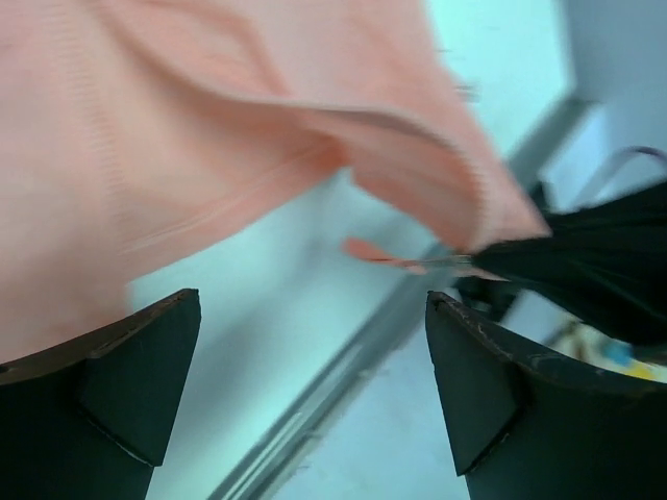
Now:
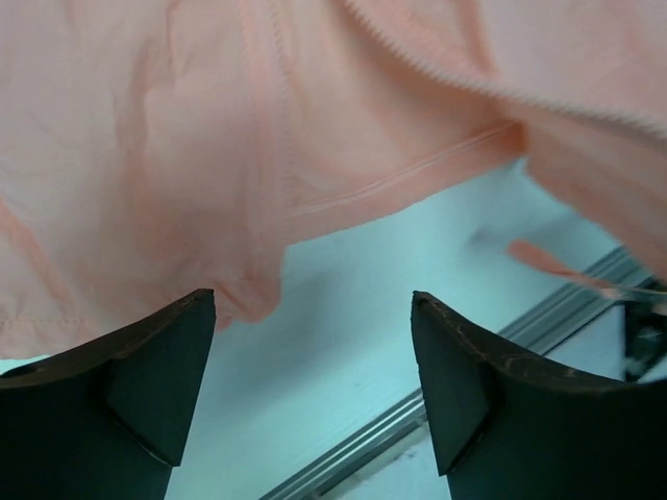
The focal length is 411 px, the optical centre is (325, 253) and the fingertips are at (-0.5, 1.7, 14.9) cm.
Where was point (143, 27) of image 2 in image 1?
out of view
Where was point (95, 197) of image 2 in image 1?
out of view
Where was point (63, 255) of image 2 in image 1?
out of view
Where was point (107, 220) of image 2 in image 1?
out of view
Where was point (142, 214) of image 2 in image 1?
out of view
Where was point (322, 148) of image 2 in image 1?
[149, 185]
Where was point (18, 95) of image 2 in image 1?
out of view
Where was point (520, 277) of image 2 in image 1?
[361, 278]
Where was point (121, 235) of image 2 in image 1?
out of view
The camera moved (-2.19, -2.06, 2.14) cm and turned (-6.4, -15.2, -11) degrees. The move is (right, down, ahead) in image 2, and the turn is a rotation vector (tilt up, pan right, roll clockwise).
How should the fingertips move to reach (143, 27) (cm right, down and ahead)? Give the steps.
In image 1: out of view, so can't triangulate
Depth ≈ 14.6 cm
Right of the camera ≈ -6.6 cm
Down from the camera ≈ -8.2 cm
Offset = (right, down, depth) - fingertips = (-6.6, -8.2, 14.6) - (-0.5, 1.7, 14.9) = (-6.1, -9.9, -0.3) cm
Would closing now pinch that exact spot? no
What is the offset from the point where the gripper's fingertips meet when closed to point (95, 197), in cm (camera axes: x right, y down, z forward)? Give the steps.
In image 1: out of view, so can't triangulate
Depth ≈ 15.4 cm
Right of the camera = (x - centre x) × depth / focal length = (95 - 325) × 15.4 / 411 = -8.6 cm
Down from the camera = (y - centre y) × depth / focal length = (197 - 253) × 15.4 / 411 = -2.1 cm
Offset = (right, down, depth) - fingertips = (-8.6, -2.1, 15.4) - (-0.5, 1.7, 14.9) = (-8.1, -3.8, 0.5) cm
Would closing now pinch that exact spot? no
